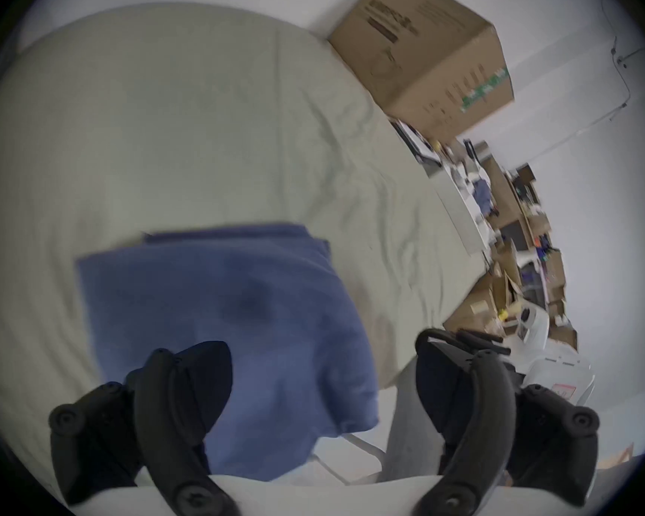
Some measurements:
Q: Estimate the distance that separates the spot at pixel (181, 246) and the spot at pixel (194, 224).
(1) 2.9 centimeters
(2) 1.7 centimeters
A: (1)
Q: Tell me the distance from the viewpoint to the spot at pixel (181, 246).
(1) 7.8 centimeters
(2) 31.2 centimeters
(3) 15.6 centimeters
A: (3)
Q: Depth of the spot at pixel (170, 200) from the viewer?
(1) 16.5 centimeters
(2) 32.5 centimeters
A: (1)
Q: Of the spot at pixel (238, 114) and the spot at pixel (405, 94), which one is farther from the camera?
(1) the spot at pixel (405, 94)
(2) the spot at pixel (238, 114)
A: (1)
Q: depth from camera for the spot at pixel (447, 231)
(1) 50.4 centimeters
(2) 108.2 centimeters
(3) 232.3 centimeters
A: (1)
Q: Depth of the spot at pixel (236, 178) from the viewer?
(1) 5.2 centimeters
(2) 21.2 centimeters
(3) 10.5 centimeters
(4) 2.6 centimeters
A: (2)
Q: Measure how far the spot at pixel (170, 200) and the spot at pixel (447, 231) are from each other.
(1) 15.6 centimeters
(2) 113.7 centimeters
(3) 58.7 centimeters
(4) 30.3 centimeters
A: (3)
